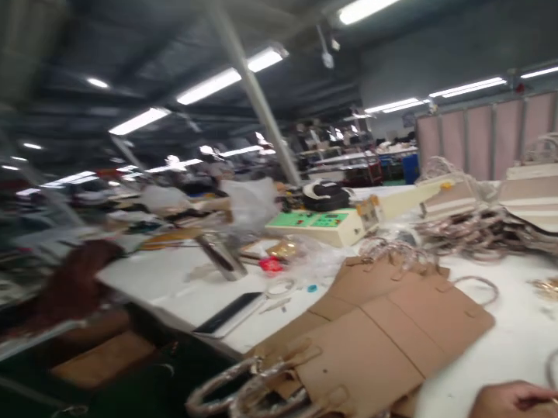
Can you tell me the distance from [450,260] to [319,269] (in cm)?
39.2

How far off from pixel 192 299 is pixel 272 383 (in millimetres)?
649

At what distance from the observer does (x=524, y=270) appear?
0.437m

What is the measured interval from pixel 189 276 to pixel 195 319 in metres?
0.408

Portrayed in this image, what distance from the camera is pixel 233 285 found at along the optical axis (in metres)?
0.939

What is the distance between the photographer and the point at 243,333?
24.70 inches

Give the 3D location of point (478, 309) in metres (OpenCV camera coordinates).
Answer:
(0.388, 0.270, 0.365)

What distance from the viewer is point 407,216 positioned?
93.1 centimetres

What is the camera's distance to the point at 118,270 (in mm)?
1608

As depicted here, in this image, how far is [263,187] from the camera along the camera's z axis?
1.136 meters

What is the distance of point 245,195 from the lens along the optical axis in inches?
45.52

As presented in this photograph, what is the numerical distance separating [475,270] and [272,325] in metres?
0.568

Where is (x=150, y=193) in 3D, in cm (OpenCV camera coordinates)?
(-101.6, -14.2, 275.4)

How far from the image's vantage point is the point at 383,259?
0.568 meters

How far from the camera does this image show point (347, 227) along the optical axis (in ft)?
2.903

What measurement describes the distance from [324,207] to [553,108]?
3082 mm

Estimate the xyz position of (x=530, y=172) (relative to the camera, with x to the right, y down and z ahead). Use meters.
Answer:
(0.712, -0.166, 0.541)
